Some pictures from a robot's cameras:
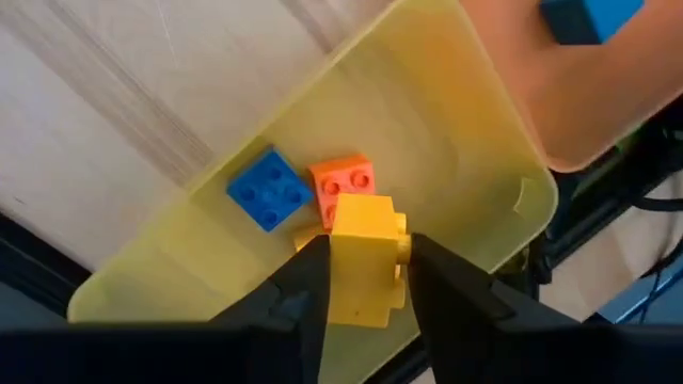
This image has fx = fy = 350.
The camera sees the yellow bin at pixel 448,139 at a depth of 20.9 cm.
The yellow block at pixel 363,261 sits 9.8 cm from the camera.
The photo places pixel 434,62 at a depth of 16.2 cm.
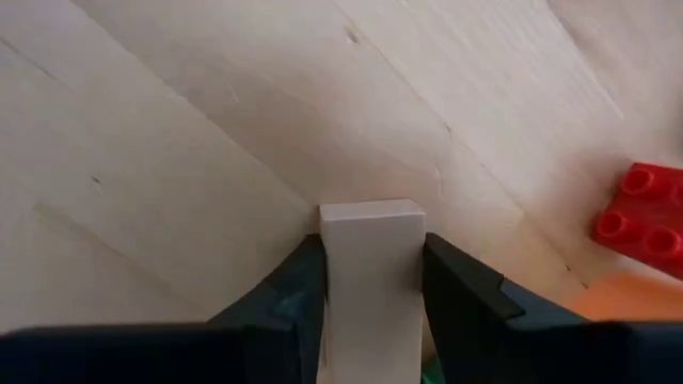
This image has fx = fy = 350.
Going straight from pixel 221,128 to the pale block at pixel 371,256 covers 5.4 cm.
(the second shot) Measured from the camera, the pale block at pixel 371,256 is 9.5 cm away.
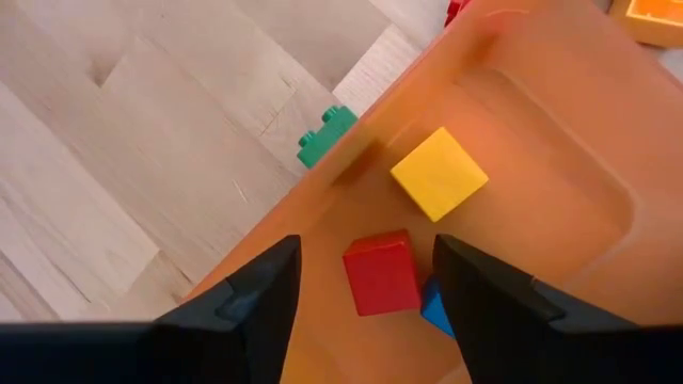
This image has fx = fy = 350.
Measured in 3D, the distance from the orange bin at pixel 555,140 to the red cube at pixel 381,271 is 10.5 cm.
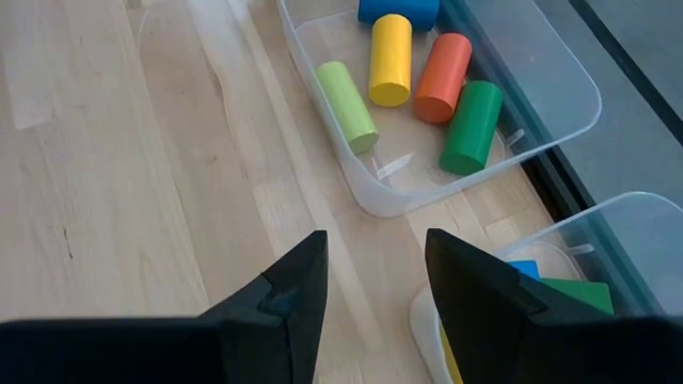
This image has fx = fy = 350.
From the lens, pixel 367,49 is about 28.5 cm away.
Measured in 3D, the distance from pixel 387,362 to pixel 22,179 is 27.6 cm.
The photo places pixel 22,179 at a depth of 23.7 cm.
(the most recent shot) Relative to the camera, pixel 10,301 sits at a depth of 21.4 cm.
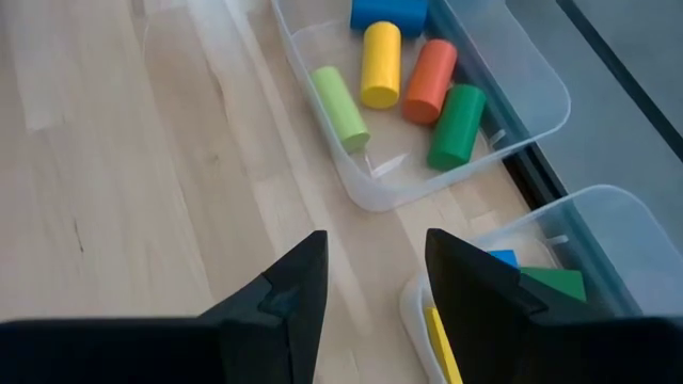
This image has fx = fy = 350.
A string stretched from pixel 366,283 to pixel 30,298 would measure 22.4 cm.
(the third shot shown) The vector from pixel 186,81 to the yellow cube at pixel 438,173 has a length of 15.4 cm.
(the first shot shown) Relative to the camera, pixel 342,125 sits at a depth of 19.2 cm.
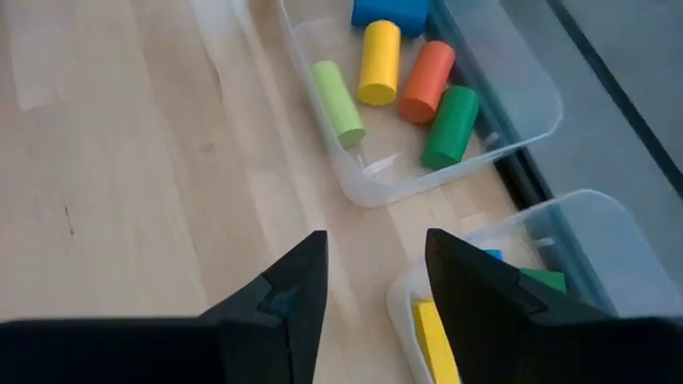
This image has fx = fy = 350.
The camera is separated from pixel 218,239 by 24.6 cm.
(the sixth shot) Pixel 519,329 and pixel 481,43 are 26.1 cm apart.
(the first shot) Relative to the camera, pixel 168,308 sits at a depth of 19.1 cm.
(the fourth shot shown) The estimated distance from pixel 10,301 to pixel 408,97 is 30.0 cm.
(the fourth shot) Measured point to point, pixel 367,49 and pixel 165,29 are 16.7 cm apart.
